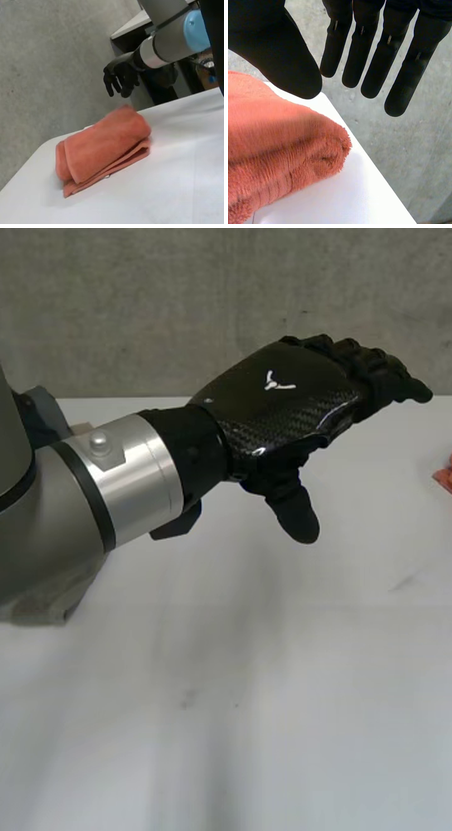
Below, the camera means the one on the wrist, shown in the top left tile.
Based on the photo, the length of the towel at pixel (103, 150) is estimated at 22.3 centimetres.
The towel at pixel (103, 150) lies at roughly 57.6 centimetres from the camera.
